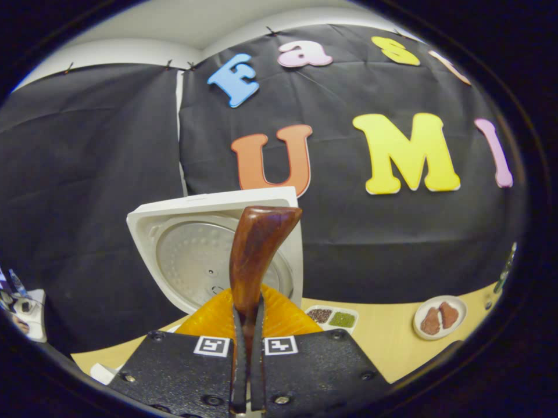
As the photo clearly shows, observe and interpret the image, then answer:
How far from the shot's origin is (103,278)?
499mm

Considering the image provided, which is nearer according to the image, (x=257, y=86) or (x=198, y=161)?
(x=257, y=86)

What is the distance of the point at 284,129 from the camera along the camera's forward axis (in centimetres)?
62.5

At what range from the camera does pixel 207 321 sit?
0.079 meters

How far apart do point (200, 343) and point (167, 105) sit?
1171mm

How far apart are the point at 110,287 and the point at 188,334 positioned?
0.924m

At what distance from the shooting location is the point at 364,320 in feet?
1.286

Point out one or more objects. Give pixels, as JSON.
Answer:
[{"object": "plate", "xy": [437, 316]}]

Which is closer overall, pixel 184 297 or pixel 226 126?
pixel 184 297

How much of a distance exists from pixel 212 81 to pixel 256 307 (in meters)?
1.066

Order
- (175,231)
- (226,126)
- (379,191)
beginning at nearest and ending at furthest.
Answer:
(175,231), (379,191), (226,126)

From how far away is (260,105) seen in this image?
25.76 inches

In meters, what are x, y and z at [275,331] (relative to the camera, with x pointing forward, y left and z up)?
(0.076, -0.001, -0.070)

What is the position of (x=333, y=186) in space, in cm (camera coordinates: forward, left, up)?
(58.7, -17.8, 8.3)

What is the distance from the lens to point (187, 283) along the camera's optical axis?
0.743 feet

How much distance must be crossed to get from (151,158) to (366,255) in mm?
999

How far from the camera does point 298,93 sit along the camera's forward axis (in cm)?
57.7

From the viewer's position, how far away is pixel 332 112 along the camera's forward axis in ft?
1.827
